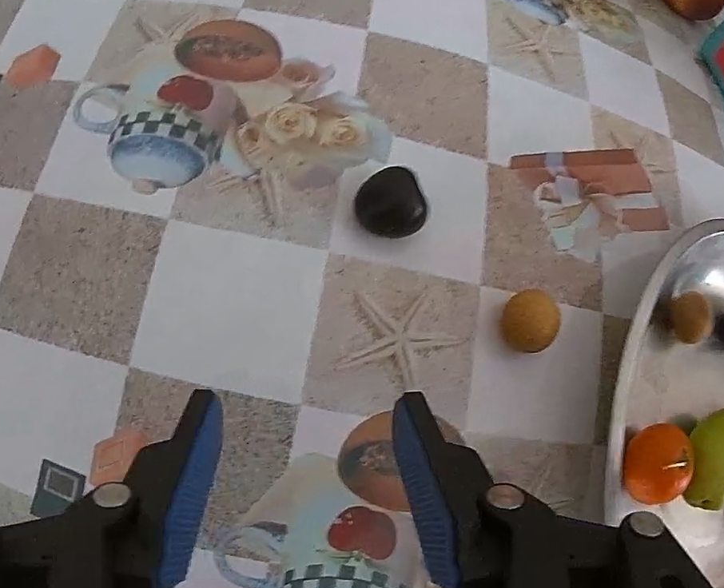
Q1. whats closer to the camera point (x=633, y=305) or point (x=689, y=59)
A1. point (x=633, y=305)

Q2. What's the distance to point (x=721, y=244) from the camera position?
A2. roughly 21.3 centimeters

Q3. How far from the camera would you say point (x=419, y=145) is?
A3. roughly 21.9 centimeters

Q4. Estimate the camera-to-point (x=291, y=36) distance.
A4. roughly 22.0 centimeters

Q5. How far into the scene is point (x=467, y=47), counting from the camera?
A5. roughly 23.9 centimeters

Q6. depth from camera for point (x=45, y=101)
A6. roughly 18.8 centimeters

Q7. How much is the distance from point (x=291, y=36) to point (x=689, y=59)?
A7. roughly 31.5 centimeters

